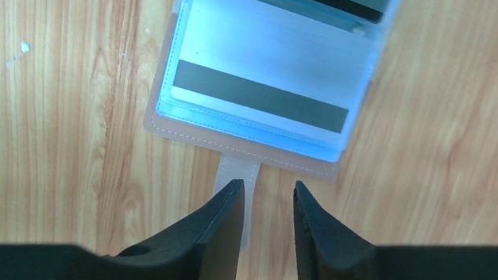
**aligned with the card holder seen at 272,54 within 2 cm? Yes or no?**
no

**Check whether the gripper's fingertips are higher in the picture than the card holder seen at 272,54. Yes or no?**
No.

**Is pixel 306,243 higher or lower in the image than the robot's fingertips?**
In the image, pixel 306,243 appears lower than the robot's fingertips.

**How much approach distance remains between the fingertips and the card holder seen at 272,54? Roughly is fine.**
The fingertips would draw level with the card holder seen at 272,54 after a forward move of 6 cm.

